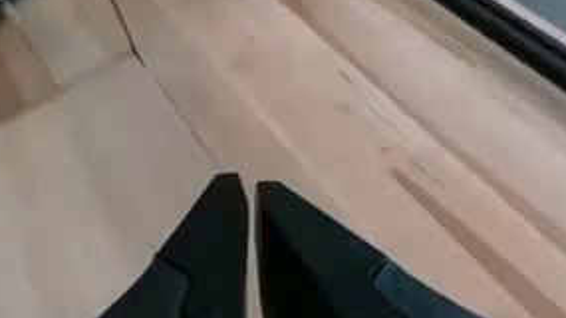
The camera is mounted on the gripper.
> What's the z-distance of the surface at column 527, row 30 from the camera?
a. 50.8 centimeters
b. 14.1 centimeters
c. 26.7 centimeters
a
> Checking: how far is the surface at column 4, row 207 from my camera right now?
a. 44.9 centimeters
b. 70.4 centimeters
a
> Estimate depth: the surface at column 68, row 152.
a. 46.8 centimeters
b. 32.4 centimeters
a
> What is the distance between the camera and the surface at column 374, row 167?
a. 324.2 centimeters
b. 171.4 centimeters
c. 90.6 centimeters
d. 47.9 centimeters
d
> what's the real distance the surface at column 239, row 46 to the surface at column 382, row 64
a. 5.7 centimeters
b. 12.4 centimeters
b
> What depth does the camera see the surface at column 382, row 64 at?
a. 25.5 centimeters
b. 12.3 centimeters
c. 109.9 centimeters
d. 52.9 centimeters
d
> Find the depth of the surface at column 80, row 12.
a. 22.7 centimeters
b. 102.2 centimeters
c. 61.9 centimeters
d. 37.4 centimeters
c
> depth from camera for the surface at column 239, row 46
a. 36.9 centimeters
b. 56.2 centimeters
b
